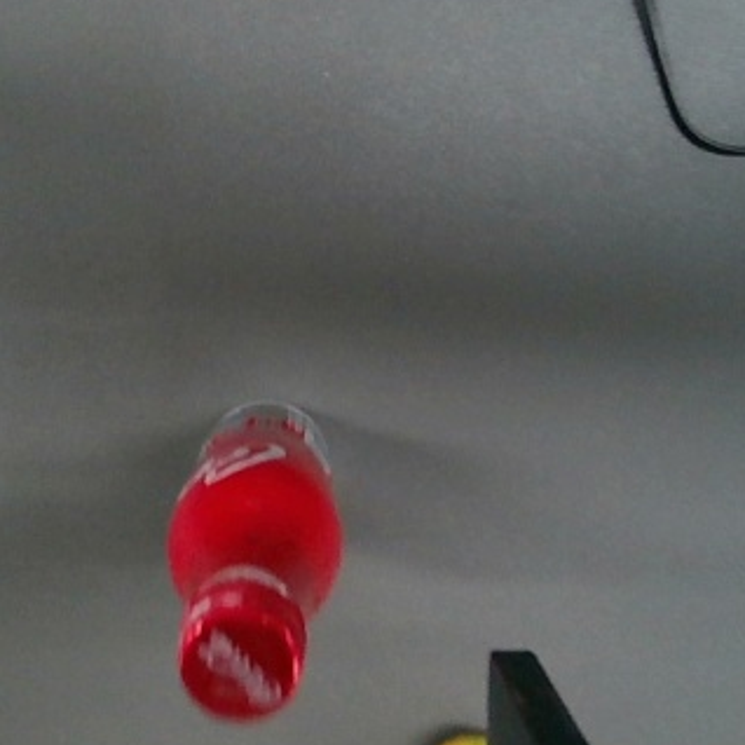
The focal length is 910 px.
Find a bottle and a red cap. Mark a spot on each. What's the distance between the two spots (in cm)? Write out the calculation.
Bottle: at (254, 528), depth ~ 23.7 cm
Red cap: at (244, 629), depth ~ 19.1 cm
Gap across the image ~ 1.3 cm
Depth gap = 23.7 - 19.1 = 4.6 cm
Total distance = sqrt(gap across the image**2 + depth gap**2) = sqrt(1.3**2 + 4.6**2) = 4.8 cm
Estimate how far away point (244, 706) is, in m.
0.192
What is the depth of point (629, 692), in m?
0.382
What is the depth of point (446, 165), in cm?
36.0
